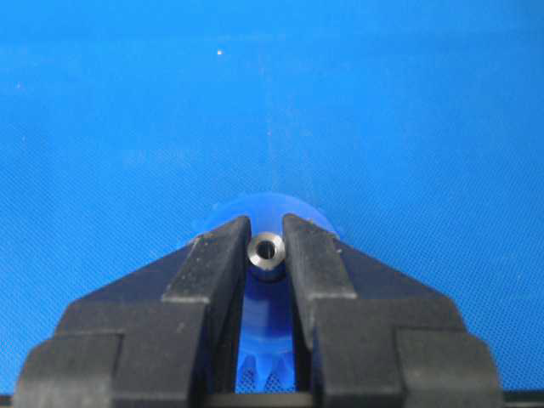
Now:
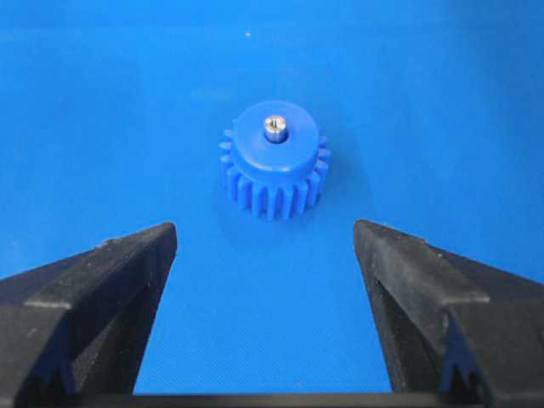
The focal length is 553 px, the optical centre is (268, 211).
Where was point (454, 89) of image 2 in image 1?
[533, 143]
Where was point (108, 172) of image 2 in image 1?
out of view
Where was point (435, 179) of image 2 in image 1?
[519, 309]
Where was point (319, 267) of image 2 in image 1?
out of view
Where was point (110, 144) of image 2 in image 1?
out of view
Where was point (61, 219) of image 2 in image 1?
out of view
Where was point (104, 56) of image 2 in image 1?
out of view
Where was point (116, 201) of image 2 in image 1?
out of view
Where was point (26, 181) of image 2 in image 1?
out of view
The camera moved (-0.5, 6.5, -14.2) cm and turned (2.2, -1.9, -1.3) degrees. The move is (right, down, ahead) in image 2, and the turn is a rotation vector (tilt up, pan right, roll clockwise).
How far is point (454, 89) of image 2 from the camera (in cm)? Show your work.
Match in image 1: (533, 143)
Lens distortion: small
With the camera's turn undone = (533, 143) rotated by (-2.2, 1.9, 1.3) degrees = (556, 170)
Shift in x = 556 - 454 = 102 px
Pixels from centre = 556 - 268 = 288 px
Depth = (focal length * move right - pixels from centre * move ahead) / shift = (553 * (-0.5) - 288 * (-14.2)) / 102 = (-276.5 - (-4089.6)) / 102 = 3813.1 / 102 = 37.4 cm
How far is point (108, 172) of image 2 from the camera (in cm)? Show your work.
Match in image 1: out of view, so can't triangulate
Depth: about 33.7 cm
